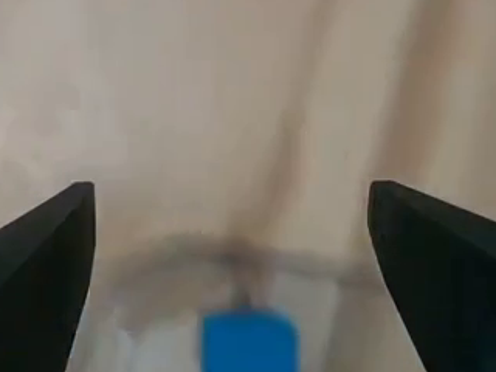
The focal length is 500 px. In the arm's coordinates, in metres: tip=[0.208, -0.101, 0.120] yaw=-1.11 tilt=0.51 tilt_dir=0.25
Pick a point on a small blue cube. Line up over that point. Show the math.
Small blue cube: pixel (247, 351)
Spot straight below the gripper: (171, 203)
Gap right in the picture ≈ 0.027 m
Gap up in the picture ≈ -0.059 m
Picture right, in the arm's axes = (cos(yaw), sin(yaw)) = (cos(-1.11), sin(-1.11)) = (0.445, -0.896)
Picture up, in the arm's axes = (-sin(yaw), cos(yaw)) = (0.896, 0.445)
Move = gap right × picture right + gap up × picture up = 0.027 × (0.445, -0.896) + (-0.059) × (0.896, 0.445) = (-0.041, -0.050) m
Target = tip + move = (0.208, -0.101) + (-0.041, -0.050) = (0.167, -0.151) m
Distance to move = √((-0.041)² + (-0.050)²) = 0.065 m
Lined up before the move (within 0.02 m)? 0.065 ≥ 0.02, so no
